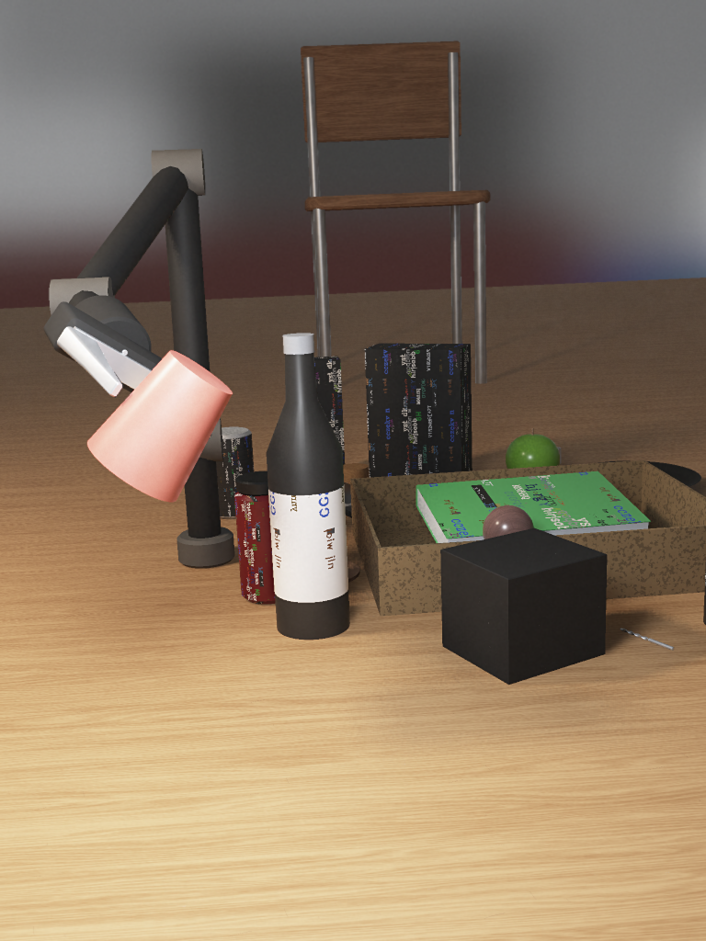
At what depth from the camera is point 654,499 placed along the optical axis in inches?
53.16

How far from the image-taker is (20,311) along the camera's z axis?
5426mm

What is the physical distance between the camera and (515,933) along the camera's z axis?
60.0cm

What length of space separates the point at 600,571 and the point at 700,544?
214mm

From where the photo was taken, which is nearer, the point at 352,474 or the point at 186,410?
the point at 186,410

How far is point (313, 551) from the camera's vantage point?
100.8 cm

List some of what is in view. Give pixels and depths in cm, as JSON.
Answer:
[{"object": "bottle", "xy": [307, 506], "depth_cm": 99.7}, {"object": "book", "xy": [534, 494], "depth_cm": 126.4}]

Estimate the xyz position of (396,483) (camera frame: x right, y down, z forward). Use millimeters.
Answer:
(58, 18, 1360)

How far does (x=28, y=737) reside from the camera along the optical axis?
0.85m

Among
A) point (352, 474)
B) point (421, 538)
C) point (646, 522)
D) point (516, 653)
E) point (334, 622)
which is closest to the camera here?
point (516, 653)

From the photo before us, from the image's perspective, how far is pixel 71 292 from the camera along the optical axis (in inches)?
40.61

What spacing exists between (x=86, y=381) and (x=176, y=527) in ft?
4.95

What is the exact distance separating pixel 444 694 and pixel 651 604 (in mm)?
304

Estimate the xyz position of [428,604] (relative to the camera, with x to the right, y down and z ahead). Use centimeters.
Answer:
(8.0, 14.1, 108.6)

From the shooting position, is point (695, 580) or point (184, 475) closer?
point (184, 475)

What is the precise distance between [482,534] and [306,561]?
9.57 inches

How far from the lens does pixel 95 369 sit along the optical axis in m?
0.82

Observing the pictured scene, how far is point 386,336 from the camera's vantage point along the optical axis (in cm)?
359.3
